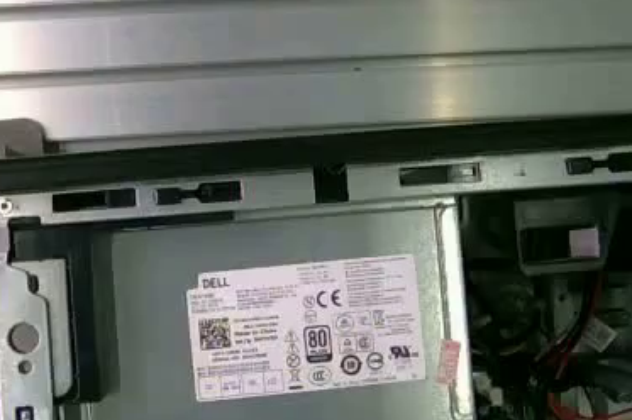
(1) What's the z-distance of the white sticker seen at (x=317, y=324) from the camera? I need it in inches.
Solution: 8.8 in
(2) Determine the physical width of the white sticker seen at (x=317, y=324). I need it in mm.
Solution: 42 mm
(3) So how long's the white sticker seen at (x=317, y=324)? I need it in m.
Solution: 0.077 m
